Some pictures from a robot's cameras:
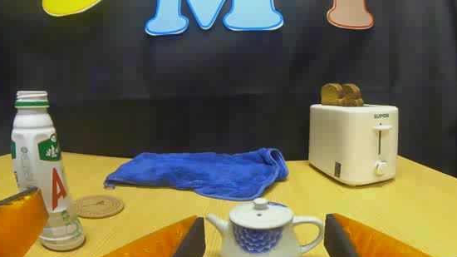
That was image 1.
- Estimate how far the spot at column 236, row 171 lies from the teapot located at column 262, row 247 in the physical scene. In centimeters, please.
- 30.0 cm.
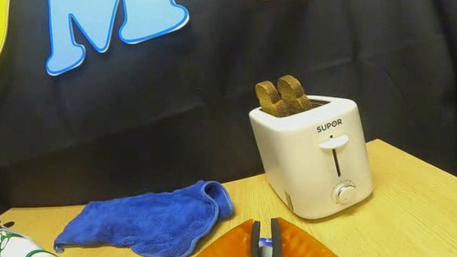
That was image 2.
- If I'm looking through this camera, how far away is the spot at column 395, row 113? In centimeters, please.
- 55.1 cm.
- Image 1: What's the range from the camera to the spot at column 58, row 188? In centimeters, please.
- 23.7 cm.
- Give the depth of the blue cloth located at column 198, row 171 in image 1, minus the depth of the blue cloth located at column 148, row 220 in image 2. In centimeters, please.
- 8.8 cm.
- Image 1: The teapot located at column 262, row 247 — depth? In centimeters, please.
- 22.1 cm.
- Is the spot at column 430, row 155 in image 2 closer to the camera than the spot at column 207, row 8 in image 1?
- Yes.
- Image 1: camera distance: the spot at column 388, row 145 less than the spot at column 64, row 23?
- Yes.
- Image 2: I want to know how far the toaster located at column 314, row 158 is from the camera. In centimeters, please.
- 31.5 cm.
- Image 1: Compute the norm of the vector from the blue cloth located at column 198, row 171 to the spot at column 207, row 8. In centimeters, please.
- 46.3 cm.
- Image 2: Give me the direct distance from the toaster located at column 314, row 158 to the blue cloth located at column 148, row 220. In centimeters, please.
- 30.1 cm.
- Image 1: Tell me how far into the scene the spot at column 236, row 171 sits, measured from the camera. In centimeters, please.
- 52.0 cm.
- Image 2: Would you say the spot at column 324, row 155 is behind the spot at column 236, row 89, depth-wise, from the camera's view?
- No.
